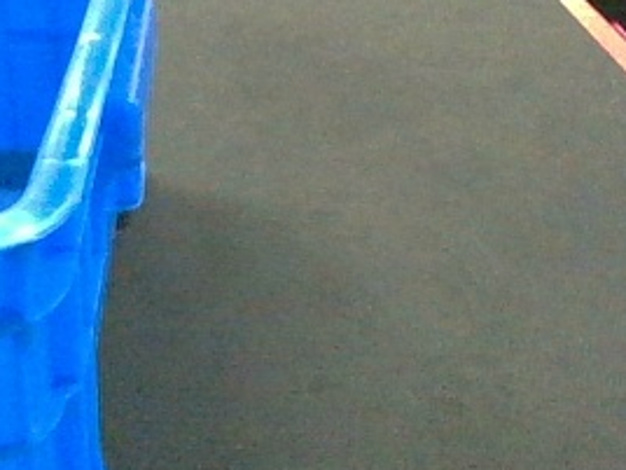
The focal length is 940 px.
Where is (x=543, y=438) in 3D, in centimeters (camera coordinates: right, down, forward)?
(9.4, 8.4, 40.8)

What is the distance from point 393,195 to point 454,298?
0.340 feet

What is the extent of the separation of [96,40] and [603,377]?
27.7cm

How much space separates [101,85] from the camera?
281 millimetres

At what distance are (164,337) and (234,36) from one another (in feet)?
1.335

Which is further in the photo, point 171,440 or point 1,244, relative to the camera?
point 171,440

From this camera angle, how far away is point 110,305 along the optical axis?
0.455 meters

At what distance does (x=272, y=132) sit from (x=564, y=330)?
0.247m

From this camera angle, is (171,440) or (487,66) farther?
(487,66)

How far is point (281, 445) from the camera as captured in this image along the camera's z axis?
38.9 centimetres

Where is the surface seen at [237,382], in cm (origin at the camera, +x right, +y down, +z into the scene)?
(-3.4, 6.5, 41.8)

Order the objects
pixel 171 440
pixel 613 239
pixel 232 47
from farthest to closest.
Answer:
pixel 232 47, pixel 613 239, pixel 171 440

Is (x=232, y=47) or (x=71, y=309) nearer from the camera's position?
(x=71, y=309)

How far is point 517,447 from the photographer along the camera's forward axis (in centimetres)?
40.2

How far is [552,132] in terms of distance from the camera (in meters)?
0.667

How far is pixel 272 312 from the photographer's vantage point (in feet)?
1.521

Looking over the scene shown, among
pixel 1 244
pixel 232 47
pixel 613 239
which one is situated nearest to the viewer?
pixel 1 244

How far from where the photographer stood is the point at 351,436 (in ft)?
1.303

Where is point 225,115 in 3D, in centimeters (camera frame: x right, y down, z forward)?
(-6.2, -8.4, 65.1)

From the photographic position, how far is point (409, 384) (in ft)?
1.405

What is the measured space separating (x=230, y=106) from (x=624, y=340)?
0.316 m

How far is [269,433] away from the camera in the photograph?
393 mm

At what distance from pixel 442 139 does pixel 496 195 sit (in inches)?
3.12
